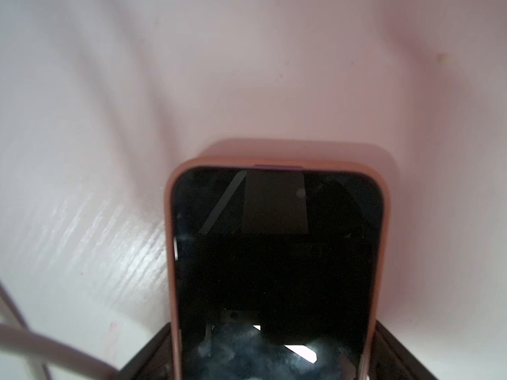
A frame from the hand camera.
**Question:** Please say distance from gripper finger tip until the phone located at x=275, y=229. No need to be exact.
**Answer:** ~5 cm

